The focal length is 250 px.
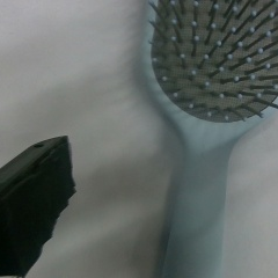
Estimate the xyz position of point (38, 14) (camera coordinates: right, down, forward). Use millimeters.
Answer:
(-50, -63, 132)

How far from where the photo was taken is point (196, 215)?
12.6 centimetres

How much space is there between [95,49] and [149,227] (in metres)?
0.096

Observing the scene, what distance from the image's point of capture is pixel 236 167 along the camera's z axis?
126mm

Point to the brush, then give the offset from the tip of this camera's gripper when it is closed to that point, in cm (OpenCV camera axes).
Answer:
(208, 116), offset (0.8, -1.1, -0.9)

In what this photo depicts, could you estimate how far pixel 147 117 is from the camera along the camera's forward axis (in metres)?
0.129

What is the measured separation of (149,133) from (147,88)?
2.3cm

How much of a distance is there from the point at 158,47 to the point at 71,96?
0.180ft

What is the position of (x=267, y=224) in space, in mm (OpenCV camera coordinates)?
(67, 45, 126)

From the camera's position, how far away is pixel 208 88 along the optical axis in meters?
0.096

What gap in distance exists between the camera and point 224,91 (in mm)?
96

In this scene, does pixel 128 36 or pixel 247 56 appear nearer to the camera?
pixel 247 56

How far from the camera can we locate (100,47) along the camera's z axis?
13.0 centimetres

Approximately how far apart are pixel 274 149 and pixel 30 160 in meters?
0.113

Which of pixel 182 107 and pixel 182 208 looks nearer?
pixel 182 107

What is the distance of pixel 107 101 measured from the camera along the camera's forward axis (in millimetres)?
130

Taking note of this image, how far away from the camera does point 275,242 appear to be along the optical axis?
0.126 metres
